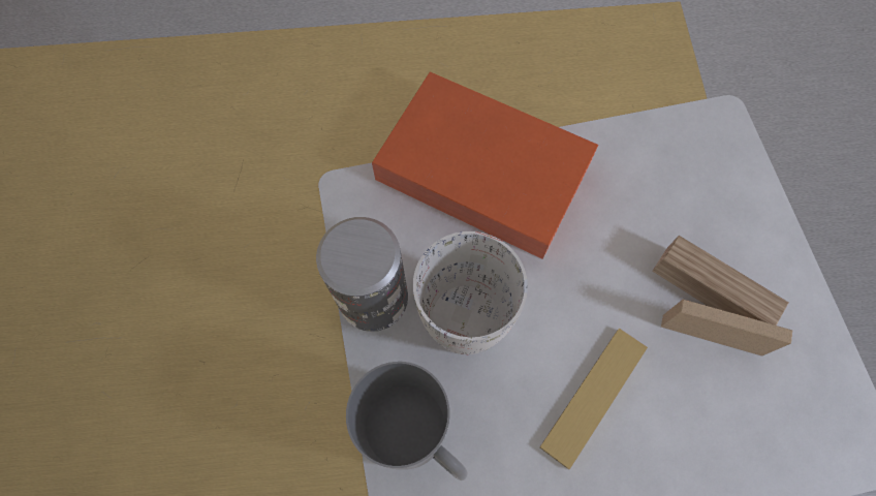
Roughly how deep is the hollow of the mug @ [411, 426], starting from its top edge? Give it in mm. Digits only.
96

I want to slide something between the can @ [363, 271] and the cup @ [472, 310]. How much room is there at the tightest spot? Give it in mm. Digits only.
12

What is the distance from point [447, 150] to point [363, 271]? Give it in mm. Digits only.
188

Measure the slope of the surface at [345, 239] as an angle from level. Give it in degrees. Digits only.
0

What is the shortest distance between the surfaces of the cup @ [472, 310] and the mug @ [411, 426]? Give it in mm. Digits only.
29

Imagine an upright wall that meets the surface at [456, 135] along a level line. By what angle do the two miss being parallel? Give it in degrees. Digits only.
90

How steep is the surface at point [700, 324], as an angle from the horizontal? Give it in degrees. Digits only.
90

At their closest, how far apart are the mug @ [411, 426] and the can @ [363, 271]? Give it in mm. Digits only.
51

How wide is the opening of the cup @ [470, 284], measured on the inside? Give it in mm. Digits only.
85

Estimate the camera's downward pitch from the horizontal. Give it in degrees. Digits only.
69

